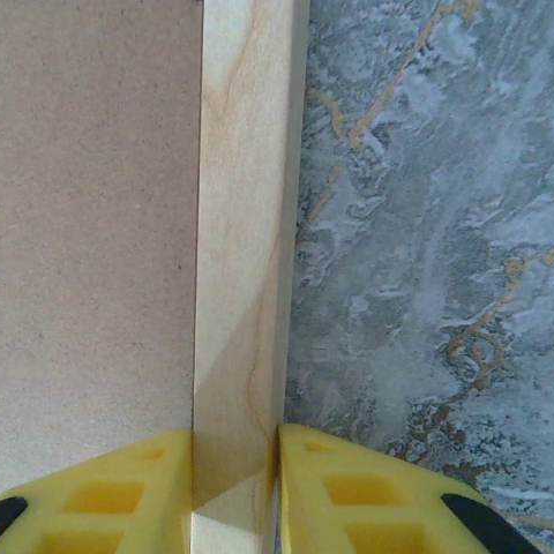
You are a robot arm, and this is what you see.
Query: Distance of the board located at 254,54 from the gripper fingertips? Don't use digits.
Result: Eight centimetres
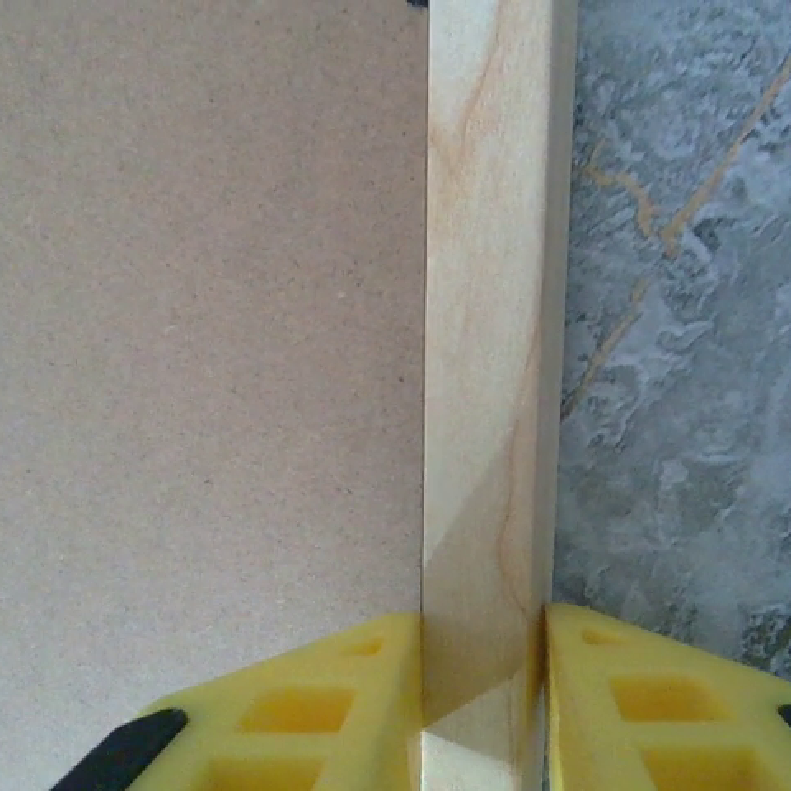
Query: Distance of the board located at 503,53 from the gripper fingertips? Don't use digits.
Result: Eight centimetres
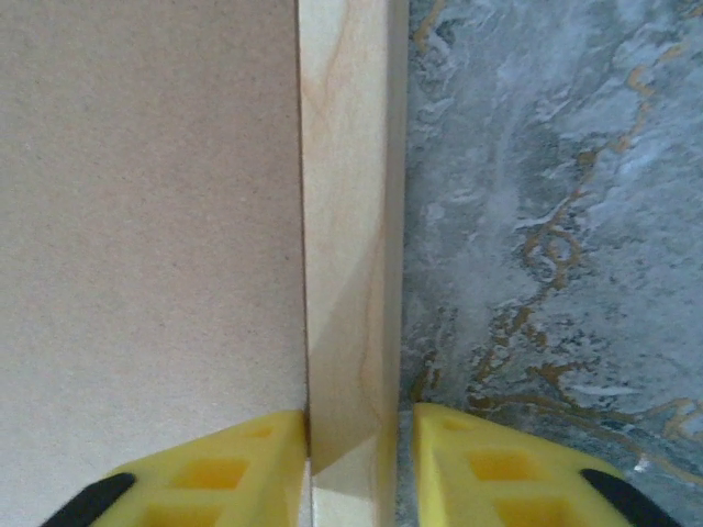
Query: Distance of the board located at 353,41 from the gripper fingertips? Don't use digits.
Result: Eight centimetres
